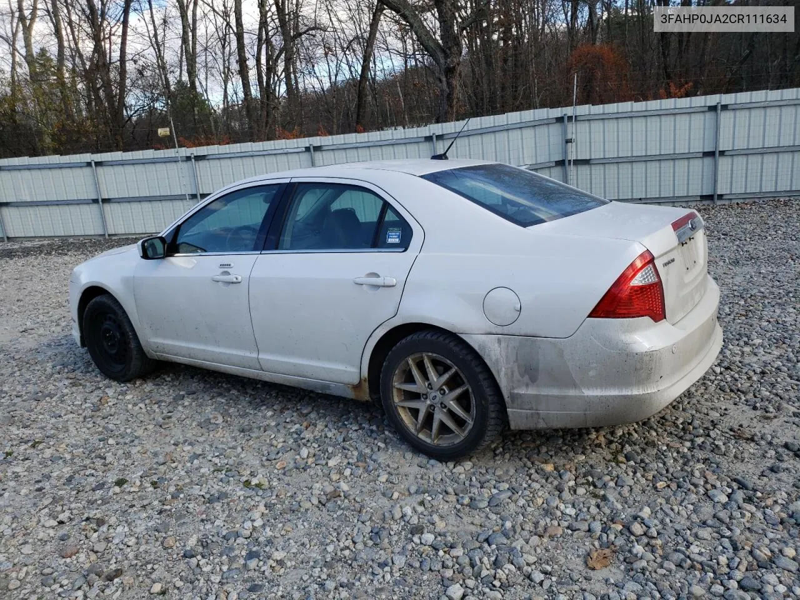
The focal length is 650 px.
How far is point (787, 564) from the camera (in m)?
2.53
